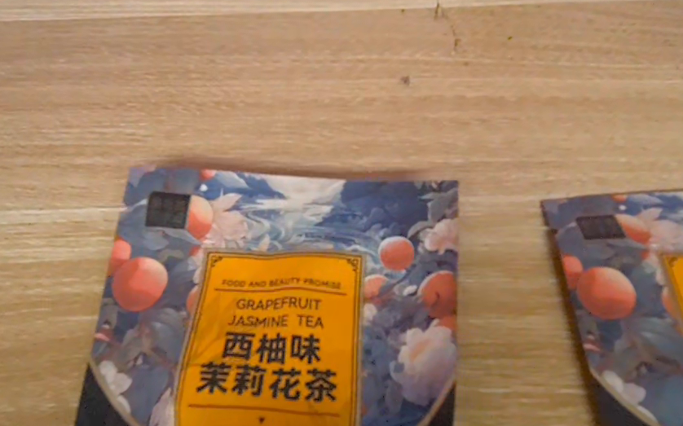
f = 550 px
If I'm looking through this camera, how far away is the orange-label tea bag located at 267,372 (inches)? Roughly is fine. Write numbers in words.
four inches
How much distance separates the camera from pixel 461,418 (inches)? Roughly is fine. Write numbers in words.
four inches
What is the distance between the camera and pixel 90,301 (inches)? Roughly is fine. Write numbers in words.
five inches
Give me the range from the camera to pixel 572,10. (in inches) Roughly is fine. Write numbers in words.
seven inches
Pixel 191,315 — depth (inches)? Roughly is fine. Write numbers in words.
five inches
